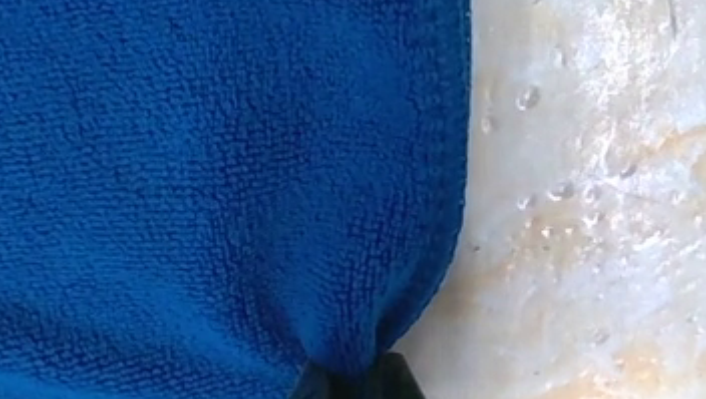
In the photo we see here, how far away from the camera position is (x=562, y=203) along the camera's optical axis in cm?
12.9

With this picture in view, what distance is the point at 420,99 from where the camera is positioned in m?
0.118

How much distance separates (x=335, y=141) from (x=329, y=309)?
0.027m

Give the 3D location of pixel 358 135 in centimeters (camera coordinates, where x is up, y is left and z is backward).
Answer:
(0.9, -0.1, -12.2)

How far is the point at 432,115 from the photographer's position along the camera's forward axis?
0.389 feet

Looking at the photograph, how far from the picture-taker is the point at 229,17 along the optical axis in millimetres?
115

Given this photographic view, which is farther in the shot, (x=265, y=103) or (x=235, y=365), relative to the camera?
(x=235, y=365)

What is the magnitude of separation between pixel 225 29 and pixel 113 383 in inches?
2.56

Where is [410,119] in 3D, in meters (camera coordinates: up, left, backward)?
(0.011, -0.008, -0.119)

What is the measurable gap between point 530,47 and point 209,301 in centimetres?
6.1

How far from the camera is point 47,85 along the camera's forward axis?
0.122 metres

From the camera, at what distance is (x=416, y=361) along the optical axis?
5.69 inches

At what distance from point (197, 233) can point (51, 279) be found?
0.086ft

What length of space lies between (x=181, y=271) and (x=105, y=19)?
0.039 meters

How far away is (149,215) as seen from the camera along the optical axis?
0.130 metres

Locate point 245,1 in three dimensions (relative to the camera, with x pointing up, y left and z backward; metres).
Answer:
(0.025, 0.014, -0.114)

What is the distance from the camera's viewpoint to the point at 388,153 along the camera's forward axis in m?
0.122

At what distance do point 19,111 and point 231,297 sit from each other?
0.041 m

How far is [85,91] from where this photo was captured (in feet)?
0.399

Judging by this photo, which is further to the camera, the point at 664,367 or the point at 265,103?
the point at 664,367
